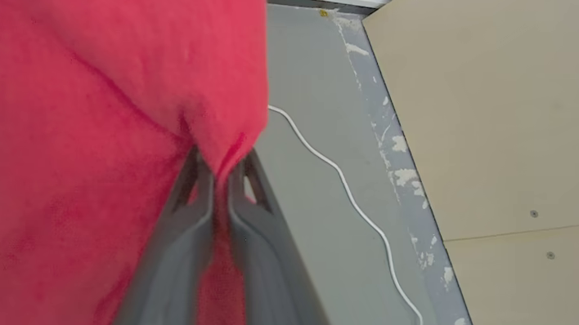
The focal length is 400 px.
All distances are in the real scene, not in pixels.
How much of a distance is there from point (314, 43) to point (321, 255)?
47.0cm

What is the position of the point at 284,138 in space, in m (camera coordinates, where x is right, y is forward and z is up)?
(-0.011, 0.776, 0.047)

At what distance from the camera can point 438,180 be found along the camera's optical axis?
3.259 feet

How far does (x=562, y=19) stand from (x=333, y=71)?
16.59 inches

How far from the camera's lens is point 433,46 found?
0.926 meters

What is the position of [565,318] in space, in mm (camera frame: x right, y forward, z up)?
(550, 879, -313)

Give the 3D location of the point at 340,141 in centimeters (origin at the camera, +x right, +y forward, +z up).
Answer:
(10.6, 87.1, 4.5)

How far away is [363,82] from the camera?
984 mm

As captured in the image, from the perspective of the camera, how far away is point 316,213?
770mm

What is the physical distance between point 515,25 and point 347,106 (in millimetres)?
346

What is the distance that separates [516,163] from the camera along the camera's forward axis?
0.866 m

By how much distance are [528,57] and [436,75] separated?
0.605 feet

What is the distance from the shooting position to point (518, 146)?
2.806 feet

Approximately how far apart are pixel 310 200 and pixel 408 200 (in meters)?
0.298

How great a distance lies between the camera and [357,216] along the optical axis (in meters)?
0.841

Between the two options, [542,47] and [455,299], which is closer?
[542,47]

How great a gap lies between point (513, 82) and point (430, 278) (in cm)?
44.1

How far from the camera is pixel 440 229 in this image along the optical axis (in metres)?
1.006

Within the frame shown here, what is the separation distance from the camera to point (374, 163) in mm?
918

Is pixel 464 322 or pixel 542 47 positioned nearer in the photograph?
pixel 542 47
